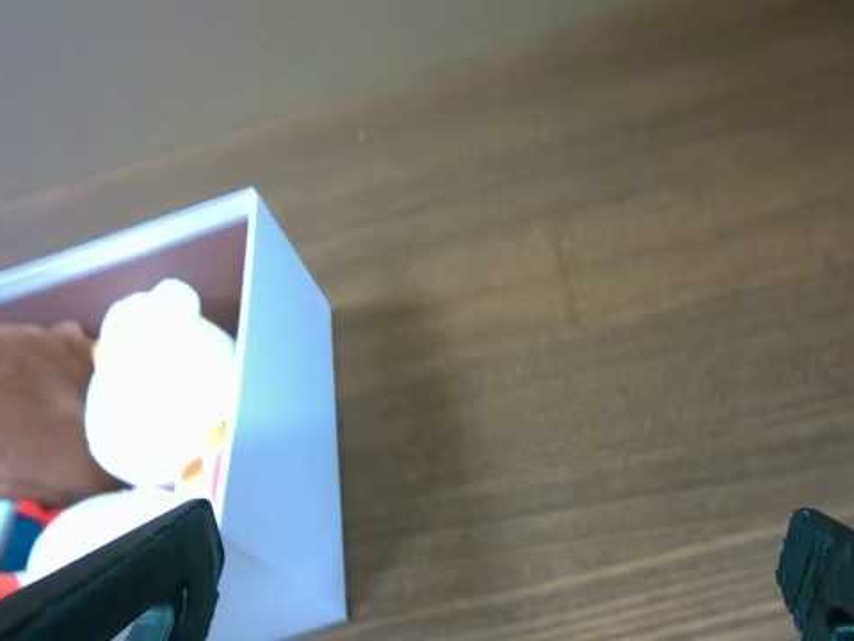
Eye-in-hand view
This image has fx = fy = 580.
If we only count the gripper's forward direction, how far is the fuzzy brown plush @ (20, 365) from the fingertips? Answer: 16.4 cm
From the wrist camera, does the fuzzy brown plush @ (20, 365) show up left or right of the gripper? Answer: Left
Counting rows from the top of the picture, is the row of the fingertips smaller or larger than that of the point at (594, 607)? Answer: Smaller
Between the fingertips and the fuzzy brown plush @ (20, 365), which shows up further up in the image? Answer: The fuzzy brown plush @ (20, 365)
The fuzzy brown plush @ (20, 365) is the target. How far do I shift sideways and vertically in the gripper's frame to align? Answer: 23.4 cm to the left, 6.2 cm down
